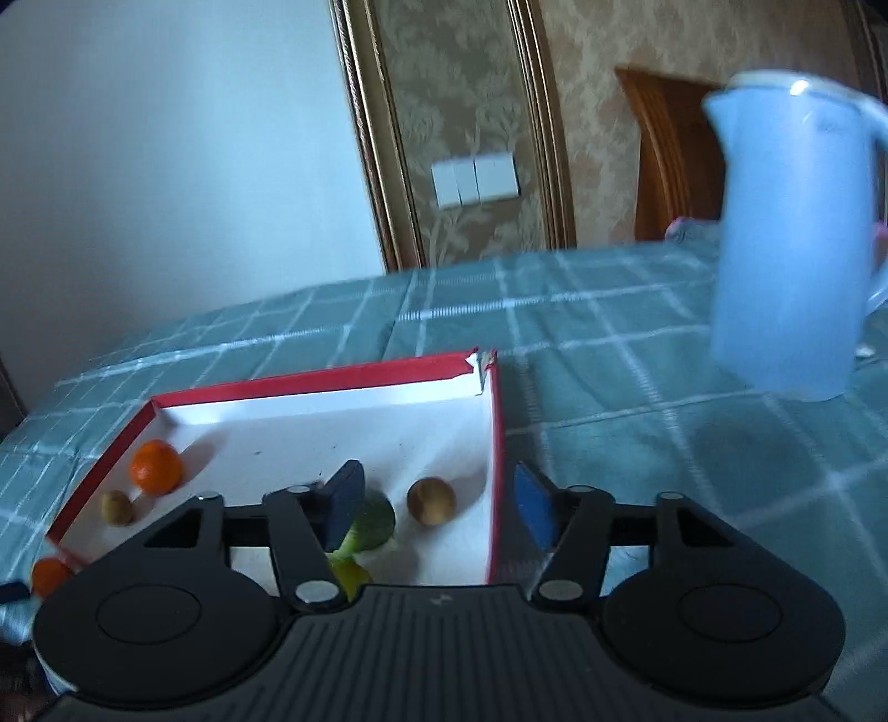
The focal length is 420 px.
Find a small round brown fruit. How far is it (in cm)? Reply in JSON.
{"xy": [430, 497], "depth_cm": 20.3}
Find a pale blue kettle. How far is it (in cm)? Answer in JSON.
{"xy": [769, 324], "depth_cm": 22.3}
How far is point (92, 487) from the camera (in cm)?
23.8
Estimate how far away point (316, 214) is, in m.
0.817
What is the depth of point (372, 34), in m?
0.587
